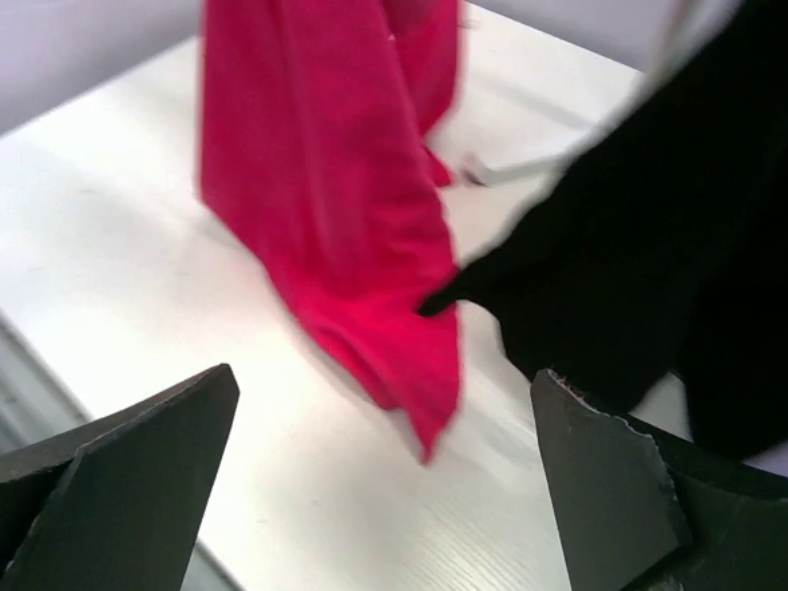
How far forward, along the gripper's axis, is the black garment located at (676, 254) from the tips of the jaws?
About 7.6 cm, forward only.
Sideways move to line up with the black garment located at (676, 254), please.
Estimate: 11.7 cm right.
